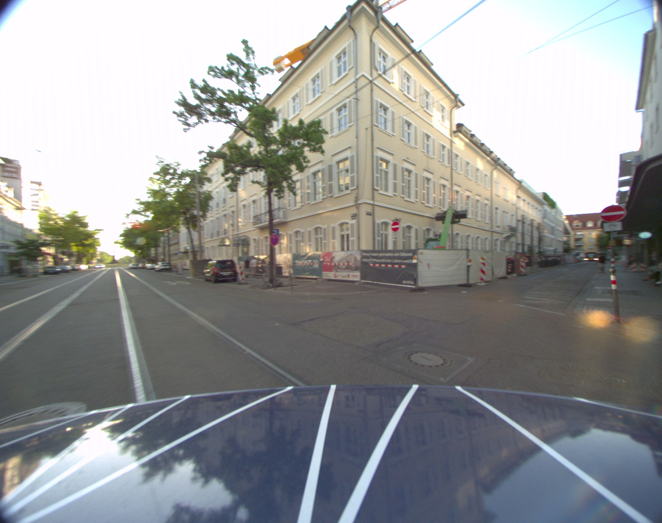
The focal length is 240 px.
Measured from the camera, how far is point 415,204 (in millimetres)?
17936

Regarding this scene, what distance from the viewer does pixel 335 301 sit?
9801mm

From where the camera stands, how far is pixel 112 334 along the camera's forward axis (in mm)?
5752

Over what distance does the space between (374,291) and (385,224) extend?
5.53m

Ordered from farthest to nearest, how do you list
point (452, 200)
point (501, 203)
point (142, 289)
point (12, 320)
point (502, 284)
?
point (501, 203)
point (452, 200)
point (142, 289)
point (502, 284)
point (12, 320)

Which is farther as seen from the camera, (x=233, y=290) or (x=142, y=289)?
(x=142, y=289)

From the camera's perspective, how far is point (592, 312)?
6.71m

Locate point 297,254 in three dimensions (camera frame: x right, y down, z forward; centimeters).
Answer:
(-258, -50, 1858)

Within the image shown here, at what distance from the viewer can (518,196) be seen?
37.9 metres

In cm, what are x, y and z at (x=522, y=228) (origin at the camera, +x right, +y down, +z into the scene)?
(3260, -555, 4093)

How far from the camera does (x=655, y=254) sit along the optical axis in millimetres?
16454

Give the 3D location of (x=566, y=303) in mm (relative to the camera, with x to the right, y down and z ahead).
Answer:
(8126, 1437, 8269)

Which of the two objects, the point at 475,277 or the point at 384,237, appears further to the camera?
the point at 384,237

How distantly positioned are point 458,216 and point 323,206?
33.2ft

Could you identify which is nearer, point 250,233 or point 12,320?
point 12,320

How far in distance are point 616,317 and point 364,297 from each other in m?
7.43

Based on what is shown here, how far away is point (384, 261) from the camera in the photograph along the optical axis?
1249 cm

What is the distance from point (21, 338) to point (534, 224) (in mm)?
61477

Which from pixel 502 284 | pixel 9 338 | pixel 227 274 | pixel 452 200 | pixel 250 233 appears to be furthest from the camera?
pixel 250 233

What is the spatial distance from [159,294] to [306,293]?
25.4 feet

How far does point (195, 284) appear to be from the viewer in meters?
18.8

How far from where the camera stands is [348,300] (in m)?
10.2

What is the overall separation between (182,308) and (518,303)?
12141mm
